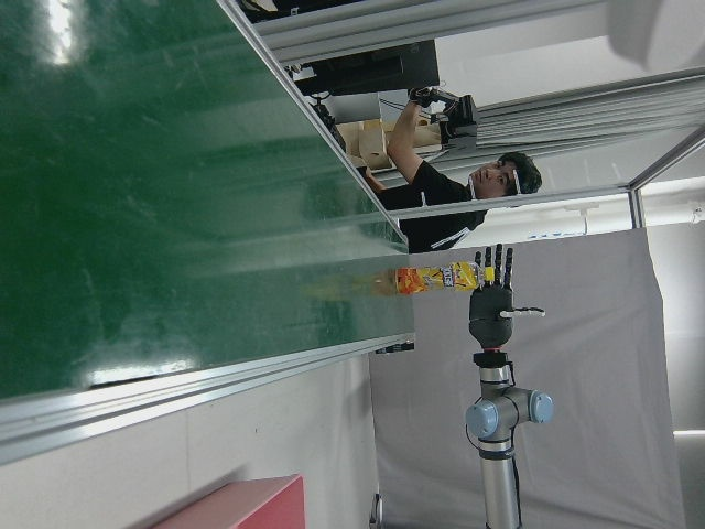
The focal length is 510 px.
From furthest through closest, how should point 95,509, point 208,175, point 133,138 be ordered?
point 95,509 > point 208,175 > point 133,138

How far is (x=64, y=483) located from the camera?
44.3 centimetres

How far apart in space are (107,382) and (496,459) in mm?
1131

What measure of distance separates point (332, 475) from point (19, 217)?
1.166m

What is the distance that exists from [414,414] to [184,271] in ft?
5.085

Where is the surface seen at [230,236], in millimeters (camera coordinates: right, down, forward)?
(-81, -18, 332)

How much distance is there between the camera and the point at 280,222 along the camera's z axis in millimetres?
431

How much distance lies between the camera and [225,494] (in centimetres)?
66.1

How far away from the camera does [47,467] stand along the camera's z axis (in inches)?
16.86

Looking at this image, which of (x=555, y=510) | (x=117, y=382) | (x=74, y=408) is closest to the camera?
(x=74, y=408)

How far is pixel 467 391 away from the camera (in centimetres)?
167.1

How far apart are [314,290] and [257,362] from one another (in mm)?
164

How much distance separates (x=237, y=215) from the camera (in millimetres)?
345

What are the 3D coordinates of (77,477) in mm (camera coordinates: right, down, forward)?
(-250, 193, 457)

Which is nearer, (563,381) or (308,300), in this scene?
(308,300)

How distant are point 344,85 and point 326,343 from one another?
3.012 feet

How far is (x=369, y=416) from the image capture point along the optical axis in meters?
1.688

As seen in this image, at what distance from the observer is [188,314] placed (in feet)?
0.895

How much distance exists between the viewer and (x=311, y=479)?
3.483 ft

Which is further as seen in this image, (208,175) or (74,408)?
(208,175)

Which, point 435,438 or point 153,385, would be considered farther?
point 435,438

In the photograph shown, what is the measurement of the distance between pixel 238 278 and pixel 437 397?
4.813 ft

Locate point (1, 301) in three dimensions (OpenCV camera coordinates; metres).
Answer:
(-0.114, 0.012, 0.164)
